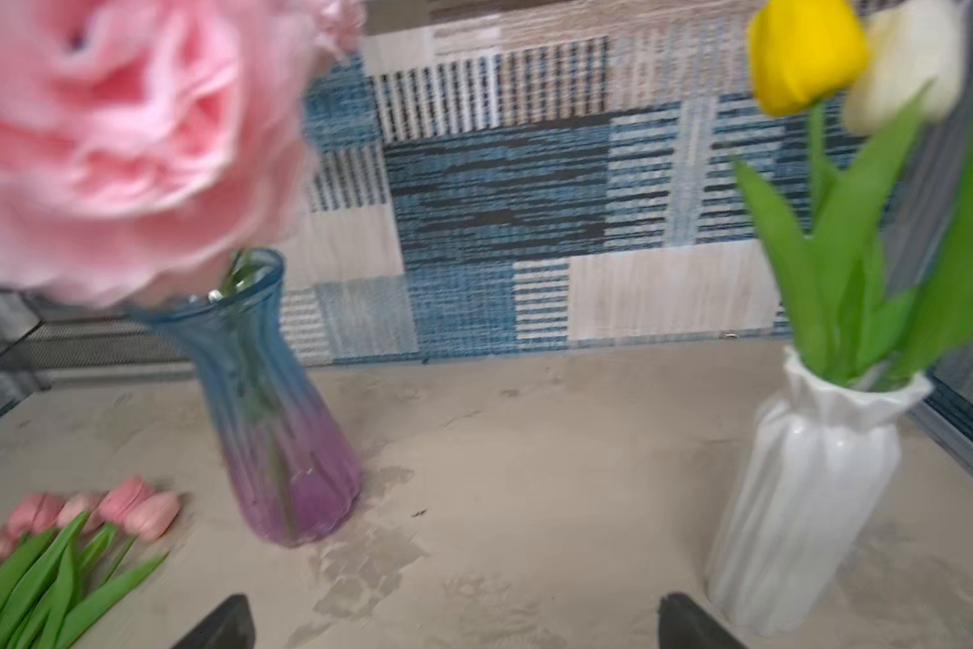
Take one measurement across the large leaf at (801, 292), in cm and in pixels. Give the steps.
Actual size ≈ 8.7 cm
Endpoints: (758, 174), (827, 364)
Size in pixels = √((827 - 758)² + (364 - 174)²) = 202 px
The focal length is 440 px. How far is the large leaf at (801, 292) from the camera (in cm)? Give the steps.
Distance from the camera = focal length × actual size / size in pixels = 440 × 8.7 / 202 = 19.0 cm
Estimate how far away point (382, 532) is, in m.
0.391
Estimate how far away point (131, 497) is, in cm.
42.5
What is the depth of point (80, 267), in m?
0.069
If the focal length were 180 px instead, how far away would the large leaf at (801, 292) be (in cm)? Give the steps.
Distance from the camera = focal length × actual size / size in pixels = 180 × 8.7 / 202 = 7.8 cm
